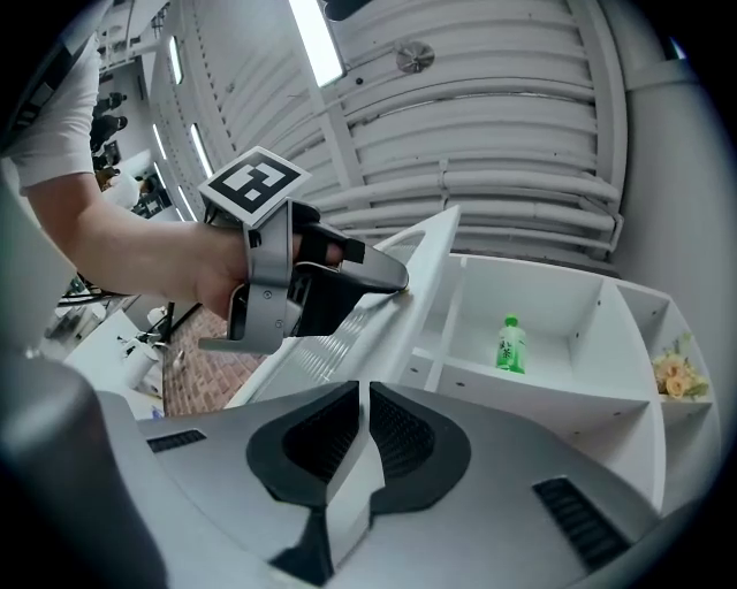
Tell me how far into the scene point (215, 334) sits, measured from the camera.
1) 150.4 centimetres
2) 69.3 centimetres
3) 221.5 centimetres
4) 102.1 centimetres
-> 4) 102.1 centimetres
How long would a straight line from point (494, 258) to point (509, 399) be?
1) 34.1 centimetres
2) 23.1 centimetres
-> 1) 34.1 centimetres
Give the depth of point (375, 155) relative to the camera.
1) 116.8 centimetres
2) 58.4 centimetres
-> 1) 116.8 centimetres
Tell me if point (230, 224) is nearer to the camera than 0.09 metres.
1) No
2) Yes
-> 1) No
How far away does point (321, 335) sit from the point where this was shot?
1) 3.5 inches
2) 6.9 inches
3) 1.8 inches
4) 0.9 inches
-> 2) 6.9 inches
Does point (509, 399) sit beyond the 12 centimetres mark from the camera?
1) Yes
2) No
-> 1) Yes
